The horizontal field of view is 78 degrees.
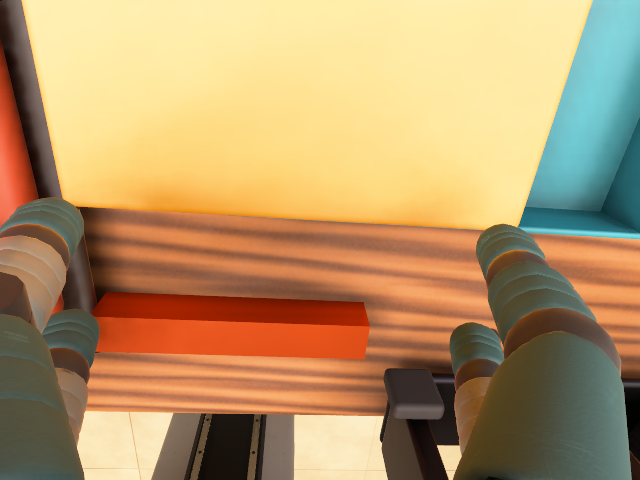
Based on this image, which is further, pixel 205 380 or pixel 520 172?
pixel 205 380

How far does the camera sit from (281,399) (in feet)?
0.840

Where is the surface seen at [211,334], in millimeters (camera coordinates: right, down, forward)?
(-55, 48, 203)

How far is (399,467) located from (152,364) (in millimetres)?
152

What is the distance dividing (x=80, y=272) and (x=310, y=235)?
11.2cm

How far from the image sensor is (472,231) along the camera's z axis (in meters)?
0.210

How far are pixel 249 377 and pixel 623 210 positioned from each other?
21.7 cm

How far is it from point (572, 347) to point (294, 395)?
21.5cm

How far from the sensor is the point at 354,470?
1.620 m

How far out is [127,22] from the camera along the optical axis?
0.387 feet

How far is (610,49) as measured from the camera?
0.163 meters

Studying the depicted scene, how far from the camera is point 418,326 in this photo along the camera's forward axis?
23.6 centimetres

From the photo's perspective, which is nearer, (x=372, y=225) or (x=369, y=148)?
(x=369, y=148)

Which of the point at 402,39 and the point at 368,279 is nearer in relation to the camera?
the point at 402,39

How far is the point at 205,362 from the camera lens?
0.785 feet

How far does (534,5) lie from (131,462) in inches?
73.26

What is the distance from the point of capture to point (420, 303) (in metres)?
0.228

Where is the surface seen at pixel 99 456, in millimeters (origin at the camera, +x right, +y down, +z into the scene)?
(-833, 818, 1506)

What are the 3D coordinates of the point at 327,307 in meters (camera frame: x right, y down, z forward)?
(0.004, 0.037, 0.218)

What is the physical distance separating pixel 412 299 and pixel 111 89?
6.92 inches

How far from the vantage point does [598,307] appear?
9.31 inches

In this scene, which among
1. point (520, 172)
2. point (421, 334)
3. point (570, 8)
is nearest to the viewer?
point (570, 8)

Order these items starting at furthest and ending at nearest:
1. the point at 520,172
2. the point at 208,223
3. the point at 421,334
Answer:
the point at 421,334 > the point at 208,223 > the point at 520,172
